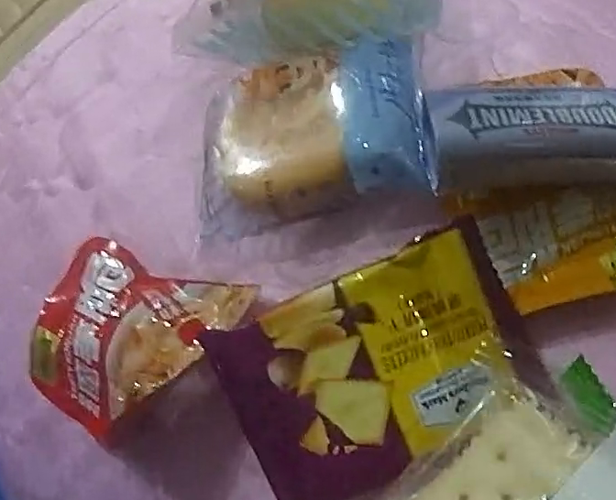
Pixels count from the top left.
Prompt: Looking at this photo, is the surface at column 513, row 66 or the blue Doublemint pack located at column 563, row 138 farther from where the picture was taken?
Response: The surface at column 513, row 66

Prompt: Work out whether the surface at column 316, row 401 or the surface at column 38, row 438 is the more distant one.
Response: The surface at column 38, row 438

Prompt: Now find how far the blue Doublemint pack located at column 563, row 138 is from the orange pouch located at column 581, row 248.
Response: 1.3in

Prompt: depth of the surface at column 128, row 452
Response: 6.7in

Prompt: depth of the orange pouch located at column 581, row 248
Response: 5.7in

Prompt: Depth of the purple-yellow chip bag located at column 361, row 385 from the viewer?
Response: 5.6in

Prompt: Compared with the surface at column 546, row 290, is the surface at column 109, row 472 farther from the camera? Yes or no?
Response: Yes

